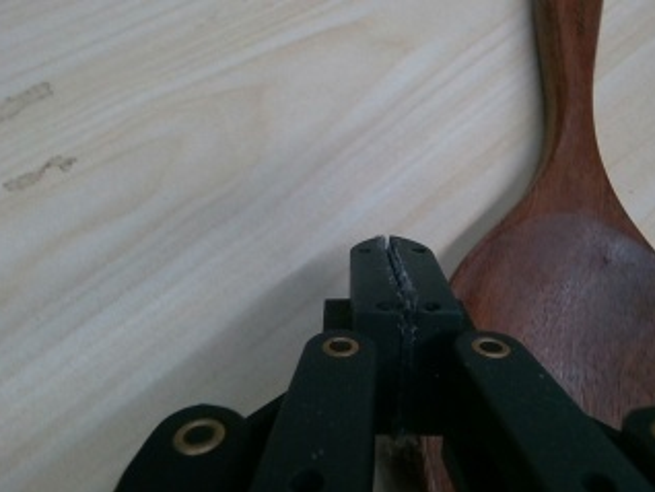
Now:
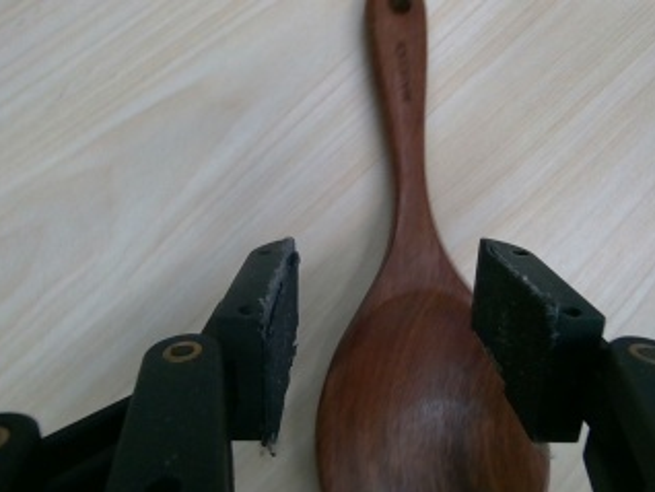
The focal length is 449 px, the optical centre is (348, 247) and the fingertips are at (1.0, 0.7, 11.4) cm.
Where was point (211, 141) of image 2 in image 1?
[375, 73]
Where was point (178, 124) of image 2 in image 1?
[340, 54]
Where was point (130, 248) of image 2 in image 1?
[283, 171]
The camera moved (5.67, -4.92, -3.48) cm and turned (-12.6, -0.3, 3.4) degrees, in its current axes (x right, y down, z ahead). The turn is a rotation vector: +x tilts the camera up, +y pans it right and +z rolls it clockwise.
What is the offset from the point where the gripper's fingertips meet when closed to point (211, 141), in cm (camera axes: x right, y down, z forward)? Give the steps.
Match in image 1: (375, 73)
Lens distortion: small
Without the rotation = (375, 73) rotated by (12.6, 0.3, -3.4) degrees = (366, -55)
Shift in y = -55 − 141 = -196 px
Pixels from centre = -55 − 247 = -302 px
Depth = (focal length × move down − pixels from centre × move ahead) / shift = (449 × (-4.92) − (-302) × (-3.48)) / (-196) = (-2209.08 − 1050.96) / (-196) = -3260.04 / (-196) = 16.6 cm
Right of the camera = (x − centre x) × depth / focal length = (211 − 348) × 16.6 / 449 = -5.1 cm
Down from the camera = (y − centre y) × depth / focal length = (141 − 247) × 16.6 / 449 = -3.9 cm
From the fingertips = (right, down, depth) − fingertips = (-5.1, -3.9, 16.6) − (1.0, 0.7, 11.4) = (-6.1, -4.6, 5.2) cm
Between the fingers? no
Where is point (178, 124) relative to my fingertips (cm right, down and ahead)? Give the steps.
Match in image 1: (340, 54)
Lens distortion: small
Without the rotation = (340, 54) rotated by (12.6, 0.3, -3.4) degrees = (325, -77)
Shift in y = -77 − 124 = -201 px
Pixels from centre = -77 − 247 = -324 px
Depth = (focal length × move down − pixels from centre × move ahead) / shift = (449 × (-4.92) − (-324) × (-3.48)) / (-201) = (-2209.08 − 1127.52) / (-201) = -3336.6 / (-201) = 16.6 cm
Right of the camera = (x − centre x) × depth / focal length = (178 − 348) × 16.6 / 449 = -6.3 cm
Down from the camera = (y − centre y) × depth / focal length = (124 − 247) × 16.6 / 449 = -4.5 cm
From the fingertips = (right, down, depth) − fingertips = (-6.3, -4.5, 16.6) − (1.0, 0.7, 11.4) = (-7.3, -5.2, 5.2) cm
Between the fingers? no
